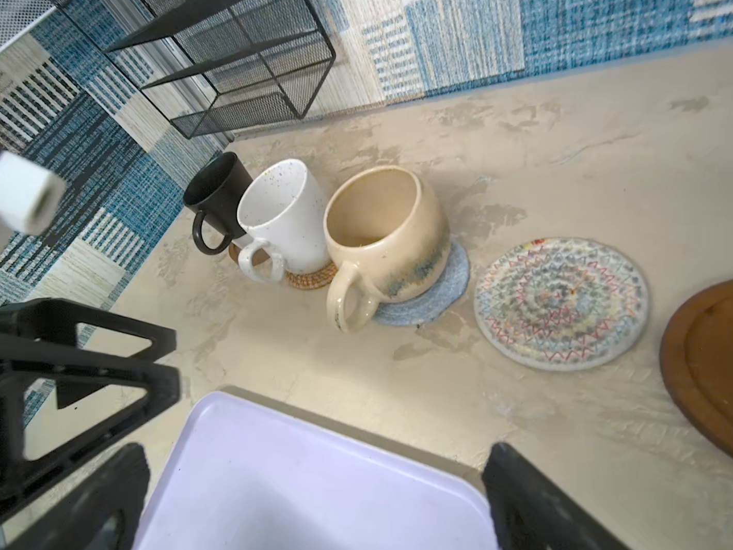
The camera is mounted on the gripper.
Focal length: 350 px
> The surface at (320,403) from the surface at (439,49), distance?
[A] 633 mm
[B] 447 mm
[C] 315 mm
[B]
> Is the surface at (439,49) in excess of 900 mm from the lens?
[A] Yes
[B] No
[B]
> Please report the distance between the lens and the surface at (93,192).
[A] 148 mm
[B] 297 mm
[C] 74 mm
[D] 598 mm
[D]
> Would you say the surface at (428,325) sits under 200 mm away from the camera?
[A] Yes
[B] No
[B]
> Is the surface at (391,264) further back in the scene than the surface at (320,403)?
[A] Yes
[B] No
[B]
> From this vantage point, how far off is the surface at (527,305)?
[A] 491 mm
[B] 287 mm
[B]
